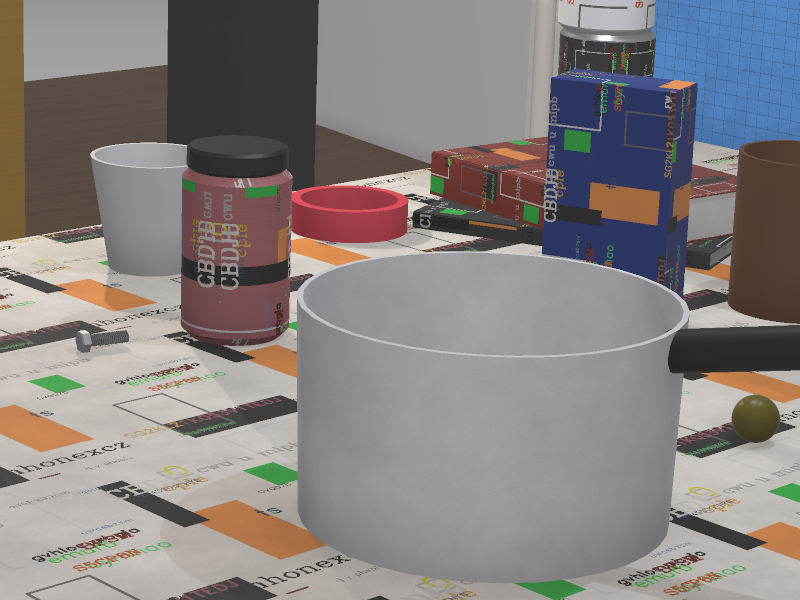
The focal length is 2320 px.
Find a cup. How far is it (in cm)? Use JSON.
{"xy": [141, 206], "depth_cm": 162.4}
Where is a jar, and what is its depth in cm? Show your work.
Position in the image: (236, 240)
Opposite edges: (234, 345), (237, 135)
Span in the image = √((237 - 234)² + (345 - 135)²) = 210 px
True span ≈ 13.6 cm
Distance from the camera = focal length · true span / span in the image = 2320 · 13.6 / 210 = 150.2 cm
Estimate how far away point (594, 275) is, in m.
1.262
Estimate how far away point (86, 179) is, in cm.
552.8
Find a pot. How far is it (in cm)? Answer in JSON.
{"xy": [498, 424], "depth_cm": 110.0}
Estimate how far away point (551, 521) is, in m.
1.118
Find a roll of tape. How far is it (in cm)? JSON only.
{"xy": [349, 214], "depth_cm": 175.4}
